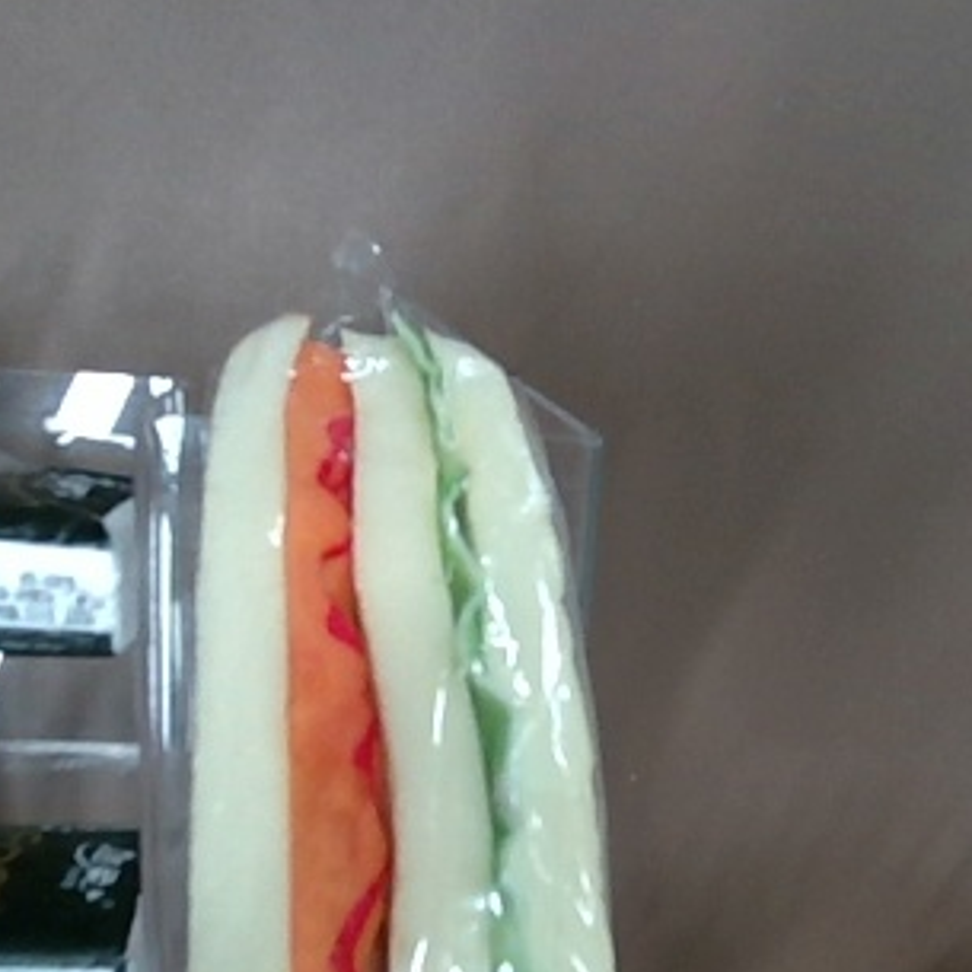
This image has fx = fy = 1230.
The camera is 14.1 inches above the table.
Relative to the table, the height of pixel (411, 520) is 7.2 inches.
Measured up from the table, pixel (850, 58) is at 0.0 inches.
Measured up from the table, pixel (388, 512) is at 7.2 inches.
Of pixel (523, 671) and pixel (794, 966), pixel (794, 966) is lower.
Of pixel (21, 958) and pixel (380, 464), pixel (380, 464) is higher.
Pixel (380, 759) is 8.1 inches above the table.
